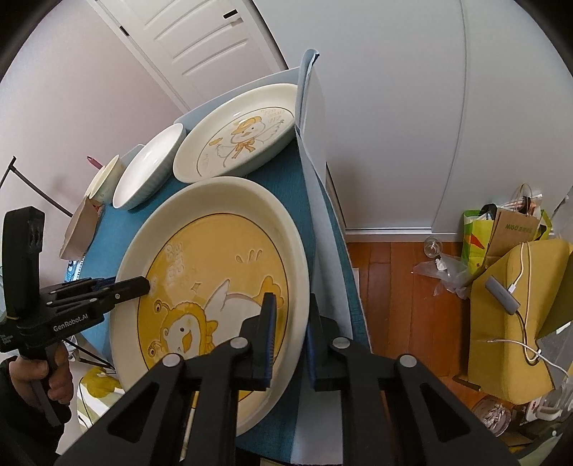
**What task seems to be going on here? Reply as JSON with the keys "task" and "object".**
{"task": "gripping or moving a dish at a table", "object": "plate with a cartoon print"}

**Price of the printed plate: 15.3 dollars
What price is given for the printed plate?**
15.3 dollars

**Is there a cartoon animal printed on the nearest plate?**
Yes, there is.

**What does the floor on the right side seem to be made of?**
The floor seems to be made of reddish-brown wood.

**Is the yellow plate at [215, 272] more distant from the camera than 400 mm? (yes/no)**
No

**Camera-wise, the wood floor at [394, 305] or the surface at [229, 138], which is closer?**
Pretty sure it's the surface at [229, 138].

